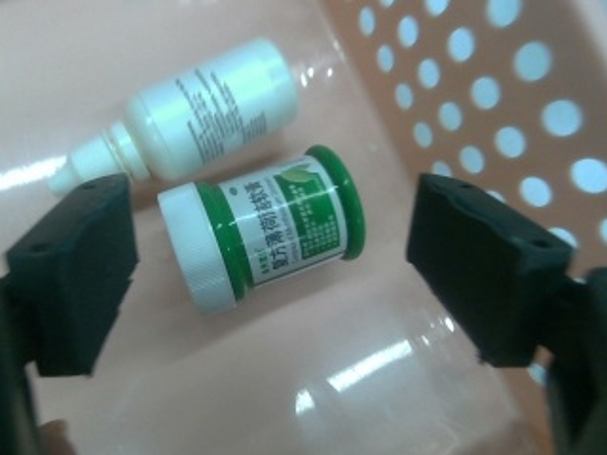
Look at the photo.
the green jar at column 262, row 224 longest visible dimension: 5.5 centimetres
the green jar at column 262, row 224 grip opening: 3.3 centimetres
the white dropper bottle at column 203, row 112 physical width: 2.8 centimetres
